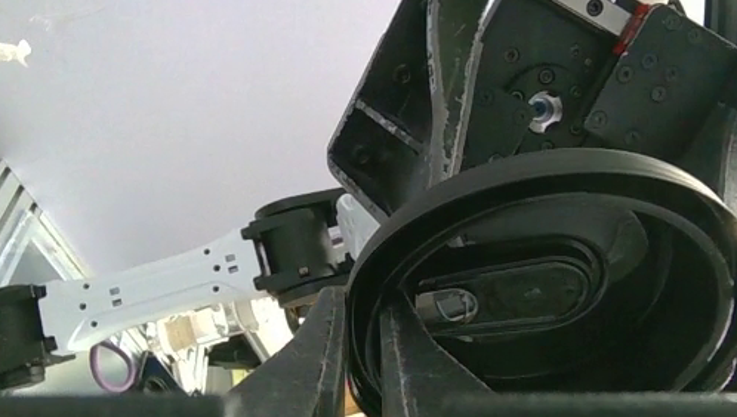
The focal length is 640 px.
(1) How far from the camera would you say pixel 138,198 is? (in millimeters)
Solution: 899 mm or so.
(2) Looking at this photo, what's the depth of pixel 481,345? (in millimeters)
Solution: Estimated at 156 mm.
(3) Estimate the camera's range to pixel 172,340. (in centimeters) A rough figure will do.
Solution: Pixel 172,340 sits about 111 cm away.
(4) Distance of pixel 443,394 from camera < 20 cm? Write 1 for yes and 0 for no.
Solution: 1
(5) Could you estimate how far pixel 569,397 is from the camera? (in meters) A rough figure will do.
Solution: Depth: 0.03 m.
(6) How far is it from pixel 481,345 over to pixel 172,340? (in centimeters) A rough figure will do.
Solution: Close to 105 cm.
